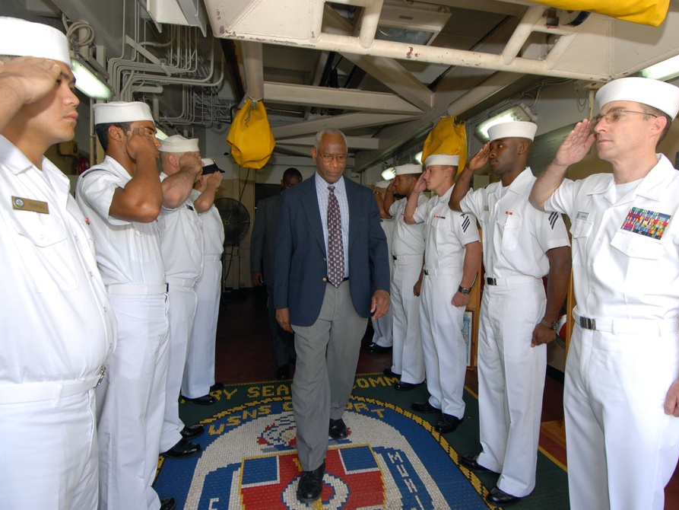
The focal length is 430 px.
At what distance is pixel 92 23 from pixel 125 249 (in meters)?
2.47

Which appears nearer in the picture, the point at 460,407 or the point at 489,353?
the point at 489,353

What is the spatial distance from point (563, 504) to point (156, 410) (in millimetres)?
2479

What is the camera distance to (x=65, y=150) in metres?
5.18

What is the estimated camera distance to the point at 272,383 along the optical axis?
4.52 metres

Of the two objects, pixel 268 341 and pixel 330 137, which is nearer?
pixel 330 137

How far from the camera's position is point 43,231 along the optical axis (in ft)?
4.57

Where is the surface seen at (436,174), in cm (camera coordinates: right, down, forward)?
(92, -76, 399)

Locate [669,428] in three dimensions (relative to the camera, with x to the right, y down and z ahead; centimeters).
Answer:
(133, 70, 166)

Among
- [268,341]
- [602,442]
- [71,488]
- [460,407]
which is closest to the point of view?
[71,488]

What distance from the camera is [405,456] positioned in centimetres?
302

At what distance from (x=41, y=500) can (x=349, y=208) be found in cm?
211

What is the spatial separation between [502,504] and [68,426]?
7.67 ft

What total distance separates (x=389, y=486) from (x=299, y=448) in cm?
62

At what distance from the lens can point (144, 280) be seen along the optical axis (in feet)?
7.46

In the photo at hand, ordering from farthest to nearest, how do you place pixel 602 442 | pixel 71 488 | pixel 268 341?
pixel 268 341 → pixel 602 442 → pixel 71 488

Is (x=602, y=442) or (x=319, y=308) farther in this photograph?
(x=319, y=308)

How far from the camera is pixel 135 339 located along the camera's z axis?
2.21 meters

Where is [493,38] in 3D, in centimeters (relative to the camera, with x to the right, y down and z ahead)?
(167, -233, 454)

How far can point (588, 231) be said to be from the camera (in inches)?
77.4

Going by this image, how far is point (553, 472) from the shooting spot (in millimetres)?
2844

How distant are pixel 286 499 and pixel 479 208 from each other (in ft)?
7.67

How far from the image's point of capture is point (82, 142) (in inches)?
234
